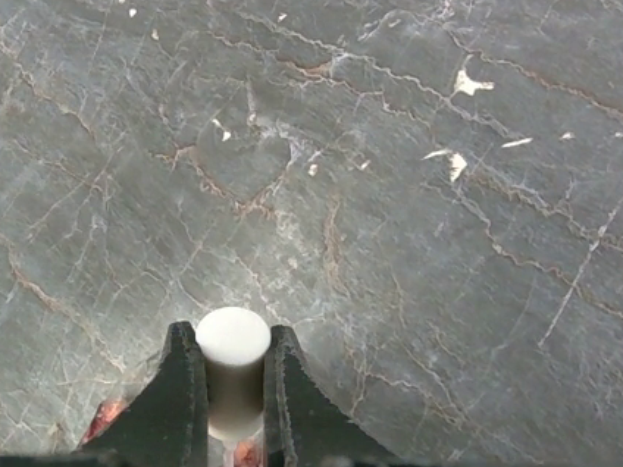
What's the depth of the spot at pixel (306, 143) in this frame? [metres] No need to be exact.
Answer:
approx. 0.20 m
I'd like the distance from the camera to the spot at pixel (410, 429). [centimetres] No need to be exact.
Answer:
approx. 18 cm
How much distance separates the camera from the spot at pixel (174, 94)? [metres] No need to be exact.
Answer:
approx. 0.21 m
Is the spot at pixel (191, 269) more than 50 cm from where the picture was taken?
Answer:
no
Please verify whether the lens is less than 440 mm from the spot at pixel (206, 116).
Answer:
yes
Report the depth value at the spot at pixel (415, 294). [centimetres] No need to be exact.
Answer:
approx. 18 cm
